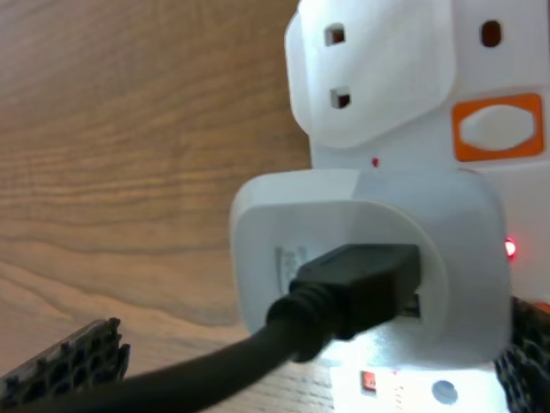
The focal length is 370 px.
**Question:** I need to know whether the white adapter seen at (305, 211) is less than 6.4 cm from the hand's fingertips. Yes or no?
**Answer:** Yes.

